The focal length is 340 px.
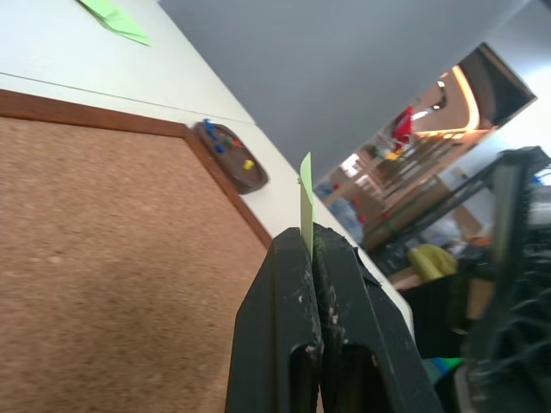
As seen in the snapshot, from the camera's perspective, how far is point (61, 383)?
10.7 centimetres

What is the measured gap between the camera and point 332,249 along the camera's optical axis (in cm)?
7.3

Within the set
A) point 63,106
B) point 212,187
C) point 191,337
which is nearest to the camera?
point 191,337

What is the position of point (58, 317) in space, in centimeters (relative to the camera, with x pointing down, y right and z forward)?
(3.9, -7.7, 11.9)

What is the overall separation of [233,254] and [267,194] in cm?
17.6

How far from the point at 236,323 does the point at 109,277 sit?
4.11 inches

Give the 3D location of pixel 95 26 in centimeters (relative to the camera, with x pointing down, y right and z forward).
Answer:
(-18.7, -18.4, 34.2)

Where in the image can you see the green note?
(306,200)

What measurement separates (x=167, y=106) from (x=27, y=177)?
8.61 inches

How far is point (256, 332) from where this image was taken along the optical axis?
6.1 cm

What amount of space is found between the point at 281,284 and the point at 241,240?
188 mm

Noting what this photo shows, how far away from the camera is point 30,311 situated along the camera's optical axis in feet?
0.37

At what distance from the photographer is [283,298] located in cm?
6.4

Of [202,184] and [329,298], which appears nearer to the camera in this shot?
[329,298]

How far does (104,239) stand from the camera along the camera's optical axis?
0.16 m

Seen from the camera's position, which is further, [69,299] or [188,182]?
[188,182]

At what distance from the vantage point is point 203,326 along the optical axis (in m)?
0.17

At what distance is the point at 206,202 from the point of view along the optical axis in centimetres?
25.1
